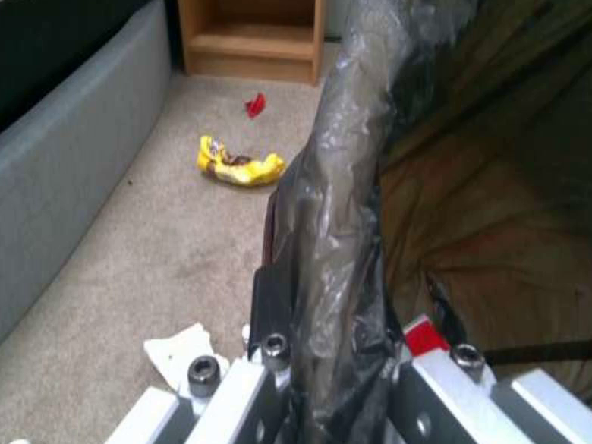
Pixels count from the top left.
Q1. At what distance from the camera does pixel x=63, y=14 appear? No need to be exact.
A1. 58 cm.

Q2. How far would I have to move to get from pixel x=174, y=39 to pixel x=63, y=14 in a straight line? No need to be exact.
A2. 51 cm.

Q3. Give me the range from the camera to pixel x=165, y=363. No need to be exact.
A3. 46 cm.

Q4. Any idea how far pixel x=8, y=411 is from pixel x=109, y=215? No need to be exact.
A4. 30 cm.

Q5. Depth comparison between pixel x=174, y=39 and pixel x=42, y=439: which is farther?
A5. Pixel x=174, y=39.

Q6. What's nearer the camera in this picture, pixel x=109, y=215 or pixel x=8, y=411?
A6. Pixel x=8, y=411.

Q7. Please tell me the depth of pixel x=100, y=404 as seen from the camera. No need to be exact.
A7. 44 cm.

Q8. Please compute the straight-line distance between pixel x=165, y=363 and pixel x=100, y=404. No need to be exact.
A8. 9 cm.

